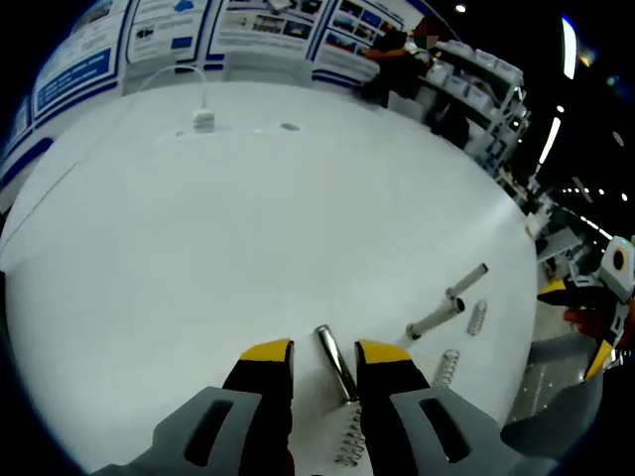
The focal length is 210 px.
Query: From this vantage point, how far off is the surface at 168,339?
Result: 10.2 cm
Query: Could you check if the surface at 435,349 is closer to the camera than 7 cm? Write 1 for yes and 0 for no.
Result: 0
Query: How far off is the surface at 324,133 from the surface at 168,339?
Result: 43.3 cm
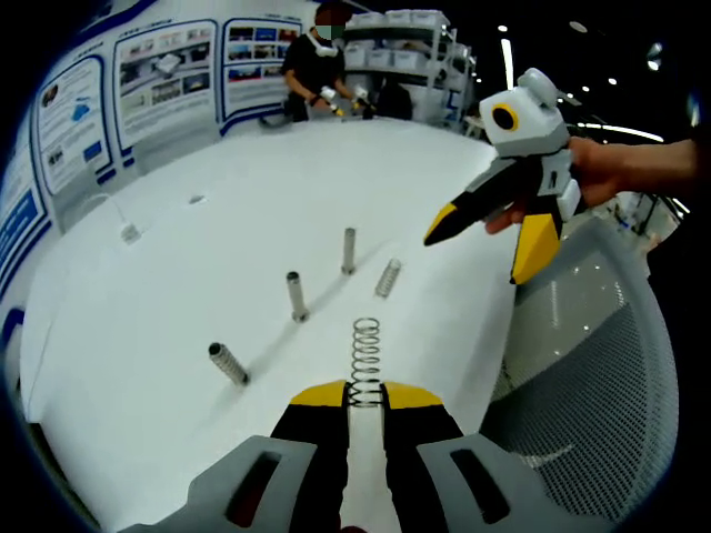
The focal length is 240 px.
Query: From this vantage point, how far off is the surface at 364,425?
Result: 15.9 cm
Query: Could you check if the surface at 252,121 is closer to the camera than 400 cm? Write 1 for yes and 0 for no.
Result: 1
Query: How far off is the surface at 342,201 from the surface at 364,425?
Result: 35.5 cm
